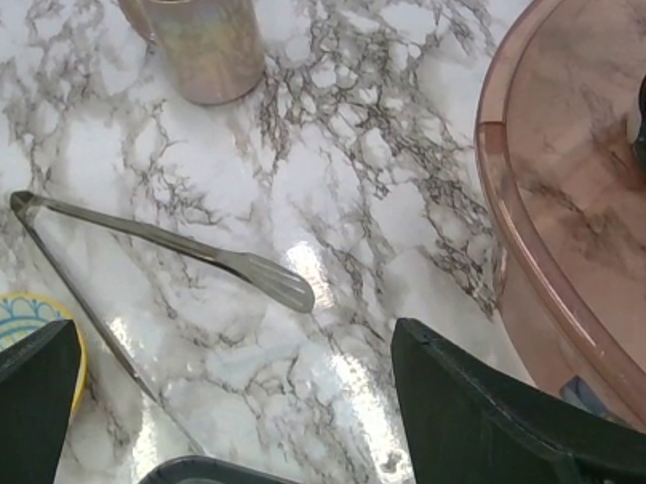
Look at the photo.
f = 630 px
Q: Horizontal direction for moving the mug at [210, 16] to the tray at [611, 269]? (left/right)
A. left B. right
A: B.
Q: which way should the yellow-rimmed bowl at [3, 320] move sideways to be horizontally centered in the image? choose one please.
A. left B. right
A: B.
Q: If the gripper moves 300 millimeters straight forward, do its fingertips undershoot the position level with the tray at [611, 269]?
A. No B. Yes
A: A.
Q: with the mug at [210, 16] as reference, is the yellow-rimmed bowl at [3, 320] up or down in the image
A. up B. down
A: B.
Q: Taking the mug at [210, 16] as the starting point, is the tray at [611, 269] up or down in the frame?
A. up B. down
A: B.
